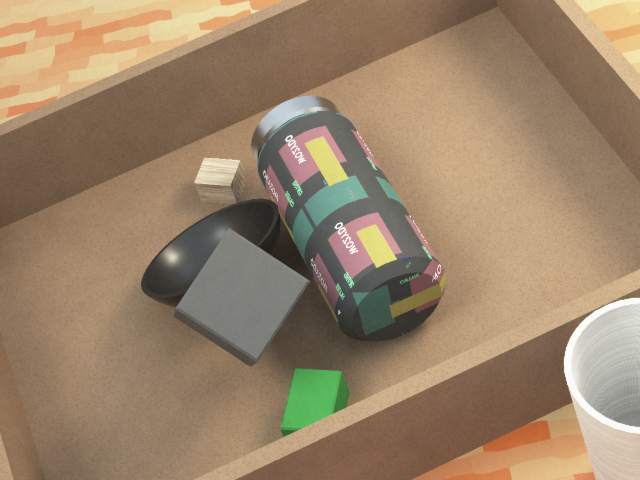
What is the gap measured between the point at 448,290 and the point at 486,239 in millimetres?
41

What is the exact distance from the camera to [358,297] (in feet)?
2.275

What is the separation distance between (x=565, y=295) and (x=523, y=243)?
0.044 metres

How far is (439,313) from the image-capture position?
29.21 inches

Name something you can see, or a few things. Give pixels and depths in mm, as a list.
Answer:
- jar [346, 220]: 713 mm

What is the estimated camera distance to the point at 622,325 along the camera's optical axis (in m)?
0.606

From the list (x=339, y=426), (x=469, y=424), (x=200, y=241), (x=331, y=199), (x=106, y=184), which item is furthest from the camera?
(x=106, y=184)

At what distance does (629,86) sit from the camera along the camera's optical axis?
721 millimetres

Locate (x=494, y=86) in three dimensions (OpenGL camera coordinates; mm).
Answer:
(112, 98, -840)

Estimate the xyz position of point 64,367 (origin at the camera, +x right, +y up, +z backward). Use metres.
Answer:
(-0.150, -0.075, -0.772)

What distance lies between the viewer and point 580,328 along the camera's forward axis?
23.35 inches

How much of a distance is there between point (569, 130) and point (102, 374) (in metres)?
0.318

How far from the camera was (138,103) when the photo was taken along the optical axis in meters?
0.822

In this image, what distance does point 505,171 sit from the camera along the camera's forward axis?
795 mm

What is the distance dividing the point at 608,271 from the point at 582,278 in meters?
0.015

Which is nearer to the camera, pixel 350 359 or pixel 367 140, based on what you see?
pixel 350 359

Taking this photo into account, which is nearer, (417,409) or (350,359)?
(417,409)

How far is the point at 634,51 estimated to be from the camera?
83.8cm
